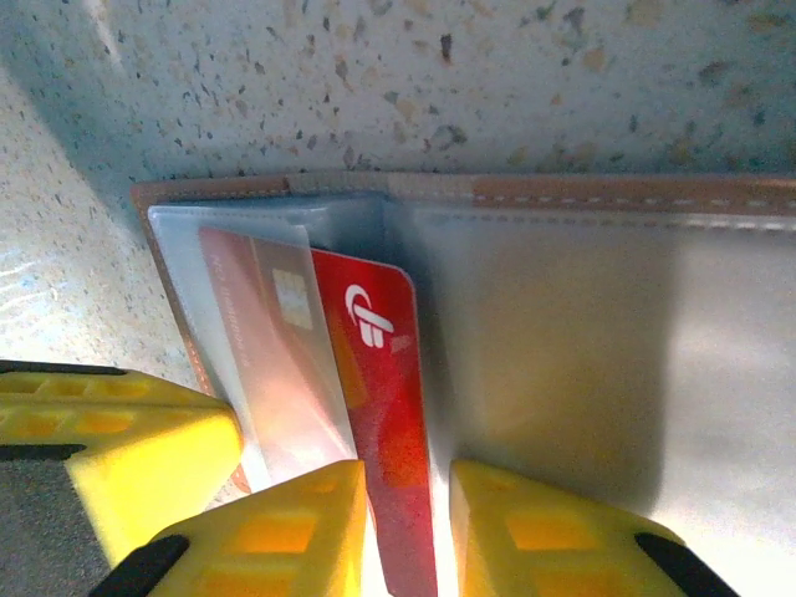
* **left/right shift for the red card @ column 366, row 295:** left by 0.7 centimeters
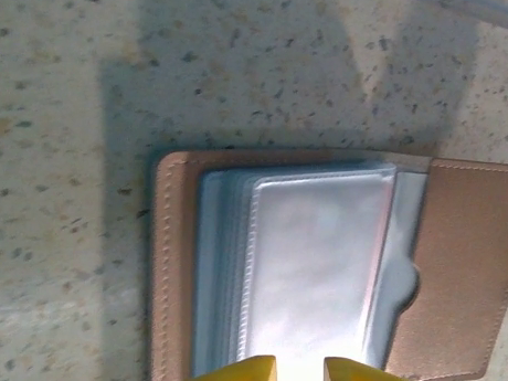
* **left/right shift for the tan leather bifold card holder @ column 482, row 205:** right by 7.2 centimeters
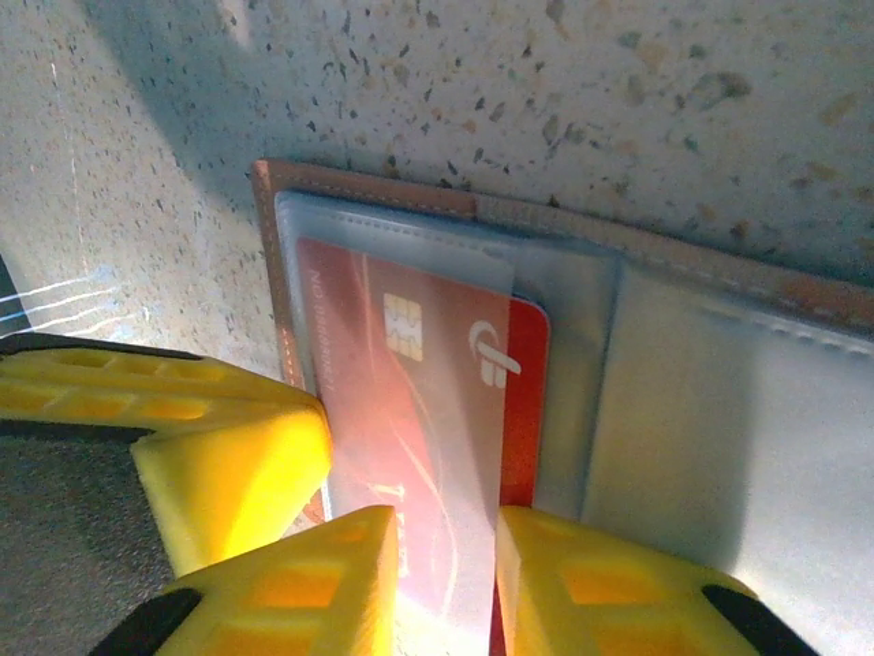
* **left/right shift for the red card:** left by 0.3 centimeters
